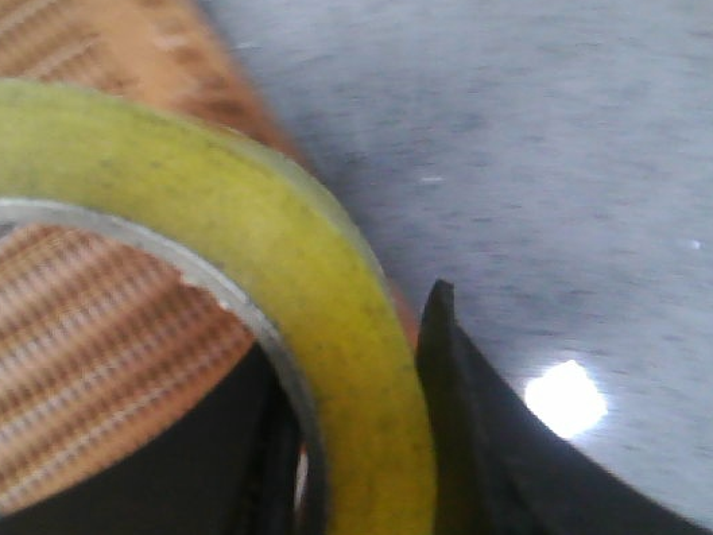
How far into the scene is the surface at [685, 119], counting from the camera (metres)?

Somewhere near 0.252 meters.

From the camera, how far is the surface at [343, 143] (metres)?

Somewhere near 0.264 meters.

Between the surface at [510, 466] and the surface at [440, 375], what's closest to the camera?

The closer one is the surface at [510, 466].

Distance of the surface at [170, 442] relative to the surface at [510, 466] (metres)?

~0.038 meters

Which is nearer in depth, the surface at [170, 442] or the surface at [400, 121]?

The surface at [170, 442] is closer to the camera.

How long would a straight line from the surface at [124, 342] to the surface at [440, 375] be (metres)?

About 0.175 meters.

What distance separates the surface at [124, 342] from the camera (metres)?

It's 0.250 meters away.

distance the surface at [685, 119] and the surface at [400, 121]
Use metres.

Straight line: 0.110 meters.

